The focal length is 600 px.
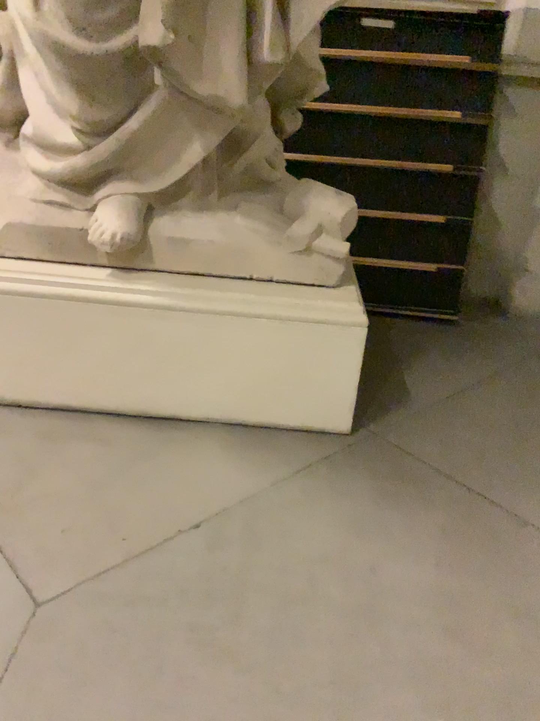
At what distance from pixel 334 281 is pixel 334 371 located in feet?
1.01

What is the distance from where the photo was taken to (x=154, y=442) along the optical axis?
2.03 m

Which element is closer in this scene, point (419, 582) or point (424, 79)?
point (419, 582)

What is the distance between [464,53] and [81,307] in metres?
2.34

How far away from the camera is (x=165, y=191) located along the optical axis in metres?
2.06

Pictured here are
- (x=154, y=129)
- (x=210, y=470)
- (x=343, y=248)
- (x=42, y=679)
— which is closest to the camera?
(x=42, y=679)

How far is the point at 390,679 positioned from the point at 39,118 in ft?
6.45

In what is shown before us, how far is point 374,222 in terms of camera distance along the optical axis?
126 inches

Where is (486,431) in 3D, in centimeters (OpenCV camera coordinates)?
(83, 30, 227)

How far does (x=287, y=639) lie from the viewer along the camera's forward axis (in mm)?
1356

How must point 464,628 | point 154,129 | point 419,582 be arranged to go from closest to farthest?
point 464,628 → point 419,582 → point 154,129

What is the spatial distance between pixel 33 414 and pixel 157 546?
83 cm

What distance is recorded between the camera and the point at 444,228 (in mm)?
3270

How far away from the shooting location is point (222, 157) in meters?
2.14

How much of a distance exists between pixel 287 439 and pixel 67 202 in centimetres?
112

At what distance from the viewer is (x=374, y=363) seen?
2.70 m

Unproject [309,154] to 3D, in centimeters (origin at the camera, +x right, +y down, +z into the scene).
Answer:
(21, -103, 313)

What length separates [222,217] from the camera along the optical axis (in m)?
2.05

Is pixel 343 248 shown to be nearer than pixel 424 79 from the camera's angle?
Yes

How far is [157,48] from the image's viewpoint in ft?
5.13

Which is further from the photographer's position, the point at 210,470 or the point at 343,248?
the point at 343,248

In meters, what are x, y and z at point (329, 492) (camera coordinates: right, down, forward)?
(0.19, 0.43, 1.86)

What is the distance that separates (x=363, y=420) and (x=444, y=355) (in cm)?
82
